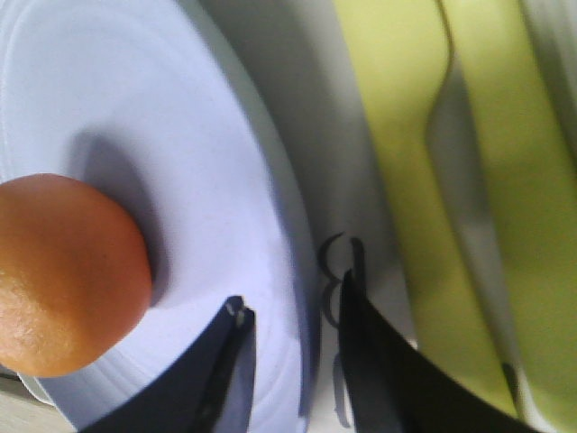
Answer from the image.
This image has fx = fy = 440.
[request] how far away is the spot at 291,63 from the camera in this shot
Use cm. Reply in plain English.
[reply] The z-distance from the camera to the spot at 291,63 is 11.5 cm.
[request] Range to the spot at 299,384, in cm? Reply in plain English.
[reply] From the lens, the spot at 299,384 is about 14.2 cm away.
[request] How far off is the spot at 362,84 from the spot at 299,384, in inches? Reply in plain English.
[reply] The actual distance between the spot at 299,384 and the spot at 362,84 is close to 3.7 in.
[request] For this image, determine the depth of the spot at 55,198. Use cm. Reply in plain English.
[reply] The depth of the spot at 55,198 is 14.9 cm.
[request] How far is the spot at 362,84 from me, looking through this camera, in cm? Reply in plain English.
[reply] From where the picture was taken, the spot at 362,84 is about 10.1 cm away.
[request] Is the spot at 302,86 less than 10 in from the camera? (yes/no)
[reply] yes
